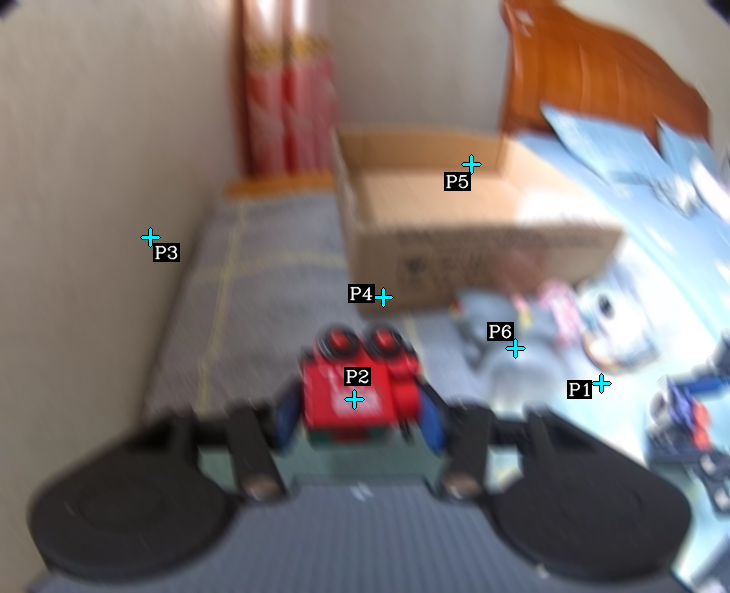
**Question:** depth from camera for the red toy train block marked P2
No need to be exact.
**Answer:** 13 cm.

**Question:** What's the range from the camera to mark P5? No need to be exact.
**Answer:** 43 cm.

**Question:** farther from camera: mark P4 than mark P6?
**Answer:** Yes.

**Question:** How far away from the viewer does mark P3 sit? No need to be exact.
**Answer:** 24 cm.

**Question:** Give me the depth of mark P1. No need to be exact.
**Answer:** 21 cm.

